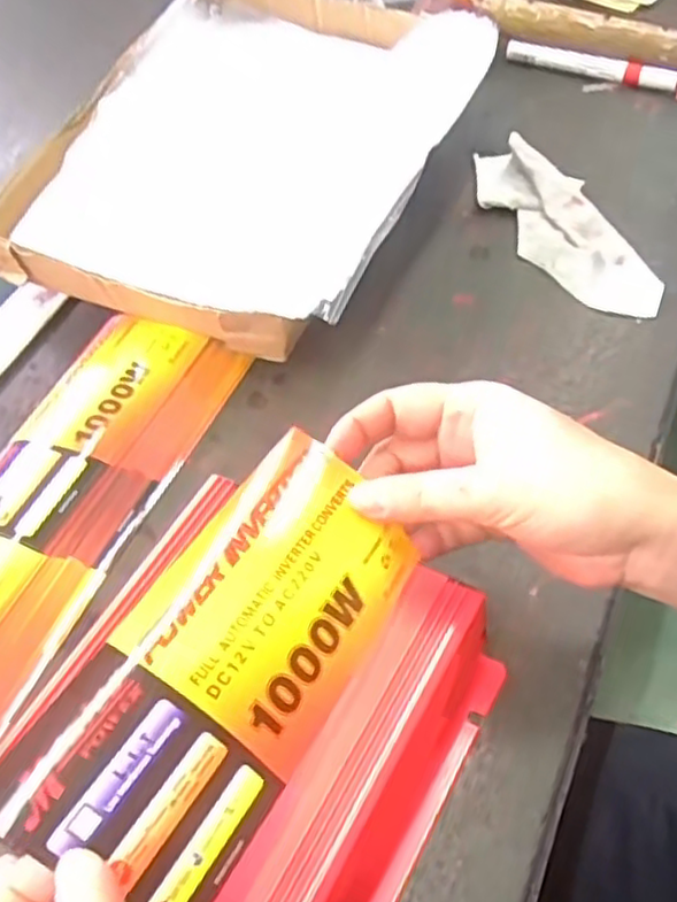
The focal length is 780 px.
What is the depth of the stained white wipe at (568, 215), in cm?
53.4
